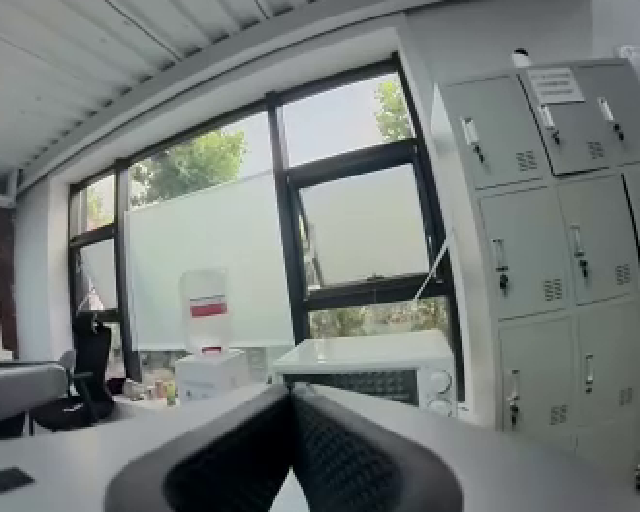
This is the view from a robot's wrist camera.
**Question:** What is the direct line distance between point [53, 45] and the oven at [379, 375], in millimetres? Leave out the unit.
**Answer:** 2751

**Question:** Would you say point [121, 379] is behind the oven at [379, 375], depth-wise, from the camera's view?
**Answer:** Yes

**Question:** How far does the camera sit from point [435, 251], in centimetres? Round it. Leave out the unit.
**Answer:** 166

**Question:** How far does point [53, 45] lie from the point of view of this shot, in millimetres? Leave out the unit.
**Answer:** 1300

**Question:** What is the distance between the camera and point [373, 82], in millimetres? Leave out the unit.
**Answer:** 1930

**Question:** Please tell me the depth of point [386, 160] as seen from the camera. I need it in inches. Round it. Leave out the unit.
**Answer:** 71

